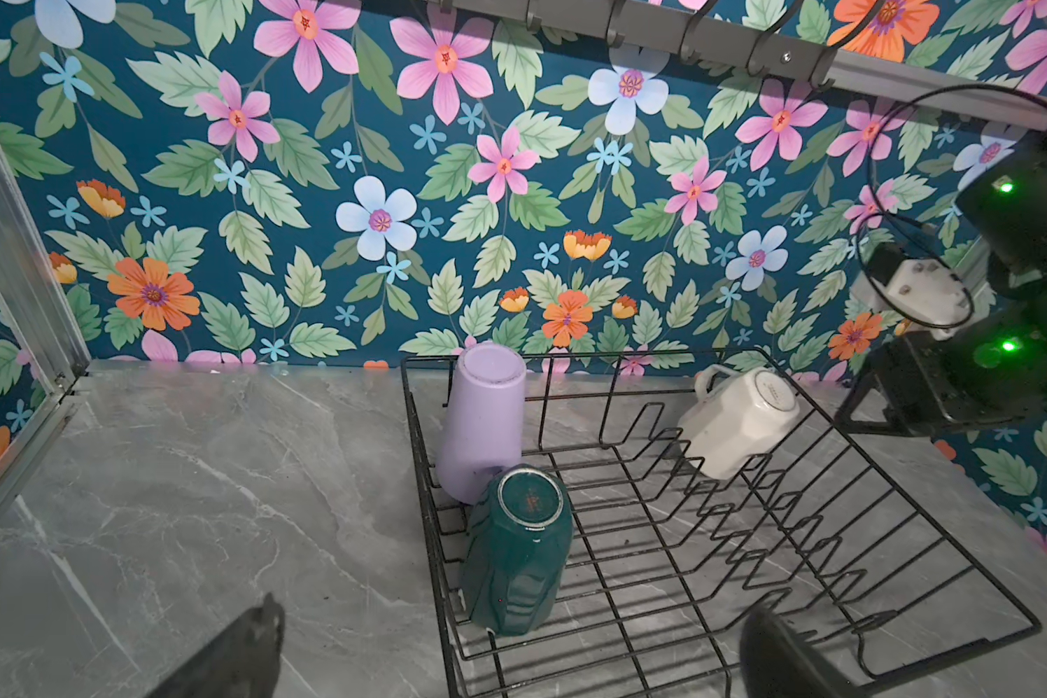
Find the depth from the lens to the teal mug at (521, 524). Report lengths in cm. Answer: 31.6 cm.
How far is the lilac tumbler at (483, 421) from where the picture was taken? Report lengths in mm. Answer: 391 mm.
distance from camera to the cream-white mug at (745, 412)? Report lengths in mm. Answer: 462 mm.
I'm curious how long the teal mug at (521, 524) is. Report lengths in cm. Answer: 13.4 cm.
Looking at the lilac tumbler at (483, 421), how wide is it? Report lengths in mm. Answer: 66 mm.
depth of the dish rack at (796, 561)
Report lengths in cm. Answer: 50.0 cm.
